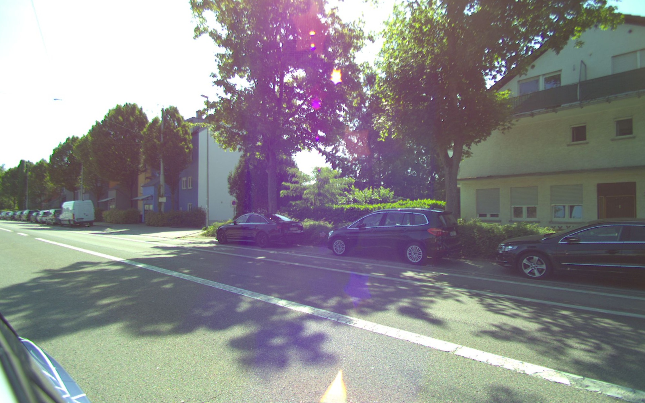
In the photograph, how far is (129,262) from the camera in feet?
30.5

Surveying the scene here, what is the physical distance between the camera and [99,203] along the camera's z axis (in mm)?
50364

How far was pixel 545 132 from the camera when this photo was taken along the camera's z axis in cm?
1643

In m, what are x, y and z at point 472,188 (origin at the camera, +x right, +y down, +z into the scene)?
(8.84, -0.63, 19.09)

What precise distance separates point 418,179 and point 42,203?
73713 mm

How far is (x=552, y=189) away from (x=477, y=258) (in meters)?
8.77

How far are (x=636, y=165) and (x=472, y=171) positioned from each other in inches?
276

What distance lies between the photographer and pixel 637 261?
21.7ft

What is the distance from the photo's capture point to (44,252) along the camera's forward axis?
11865mm

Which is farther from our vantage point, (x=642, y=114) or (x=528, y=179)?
(x=528, y=179)

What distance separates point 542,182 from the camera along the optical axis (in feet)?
54.1

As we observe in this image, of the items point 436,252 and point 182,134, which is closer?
point 436,252

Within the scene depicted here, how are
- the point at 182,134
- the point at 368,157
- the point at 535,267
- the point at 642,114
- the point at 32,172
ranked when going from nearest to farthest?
the point at 535,267
the point at 642,114
the point at 182,134
the point at 368,157
the point at 32,172

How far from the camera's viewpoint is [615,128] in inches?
570

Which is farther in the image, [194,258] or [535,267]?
[194,258]

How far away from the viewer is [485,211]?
18.6 meters

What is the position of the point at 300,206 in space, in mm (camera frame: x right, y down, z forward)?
(-1142, 376, 22576)

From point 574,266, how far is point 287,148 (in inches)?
615

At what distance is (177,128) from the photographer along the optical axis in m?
31.7

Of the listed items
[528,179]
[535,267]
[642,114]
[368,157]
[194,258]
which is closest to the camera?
[535,267]

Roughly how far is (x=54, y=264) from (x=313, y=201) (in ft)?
53.7

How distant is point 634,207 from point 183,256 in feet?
58.5

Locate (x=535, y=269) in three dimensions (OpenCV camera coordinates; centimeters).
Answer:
(504, 157, 776)
